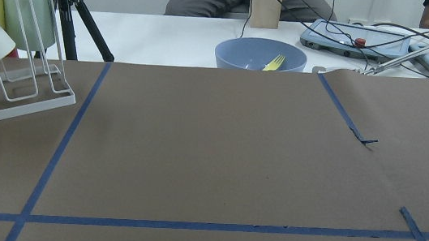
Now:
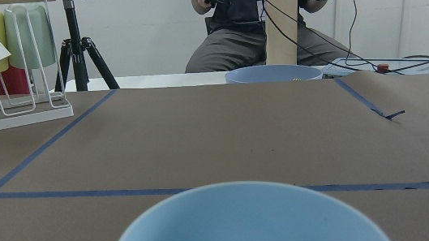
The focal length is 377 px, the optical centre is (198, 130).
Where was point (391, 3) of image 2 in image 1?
out of view
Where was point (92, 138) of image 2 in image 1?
[102, 142]
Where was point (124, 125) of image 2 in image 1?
[129, 125]
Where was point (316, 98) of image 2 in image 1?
[303, 104]
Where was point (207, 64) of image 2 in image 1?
[188, 7]
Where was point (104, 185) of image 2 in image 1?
[128, 212]
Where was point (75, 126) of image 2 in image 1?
[82, 122]
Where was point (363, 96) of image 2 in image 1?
[344, 107]
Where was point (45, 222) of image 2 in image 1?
out of view
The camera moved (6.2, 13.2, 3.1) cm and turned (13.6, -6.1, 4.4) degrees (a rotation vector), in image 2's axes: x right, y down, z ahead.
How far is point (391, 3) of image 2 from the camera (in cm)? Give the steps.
In image 1: out of view, so can't triangulate
Estimated depth ≈ 236.2 cm
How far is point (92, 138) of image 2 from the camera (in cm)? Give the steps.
In image 1: (102, 142)
Lens distortion: small
With the camera's turn undone = (102, 142) rotated by (-13.6, 6.1, -4.4) degrees = (146, 239)
Disparity in y = 239 − 138 = 101 px
Pixels from centre = 239 − 130 = 109 px
Depth = (focal length × move down − pixels from centre × move ahead) / disparity = (377 × 13.2 − 109 × 3.1) / 101 = (4976.4 − 337.9) / 101 = 4638.5 / 101 = 45.9 cm
